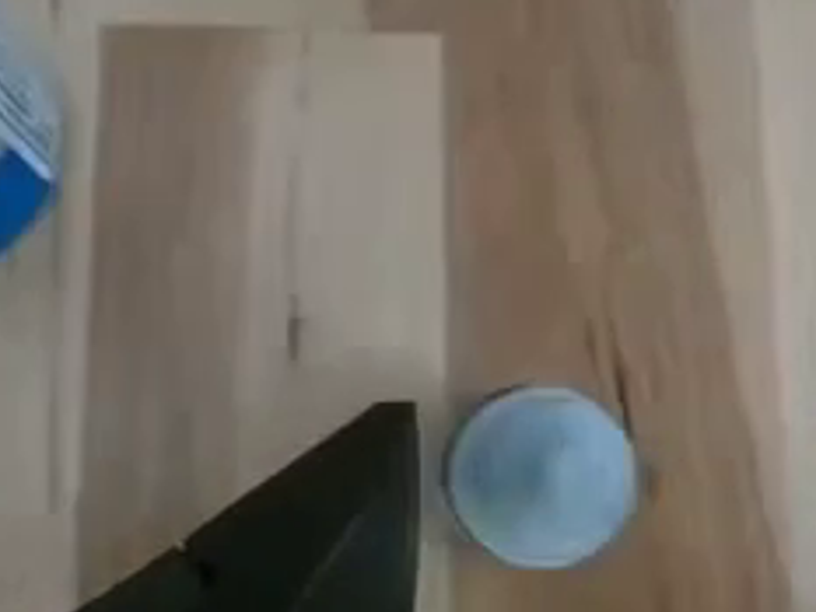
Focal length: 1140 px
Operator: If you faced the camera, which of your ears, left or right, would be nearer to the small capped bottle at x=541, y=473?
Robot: left
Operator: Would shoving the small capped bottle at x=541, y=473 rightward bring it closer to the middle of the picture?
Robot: no
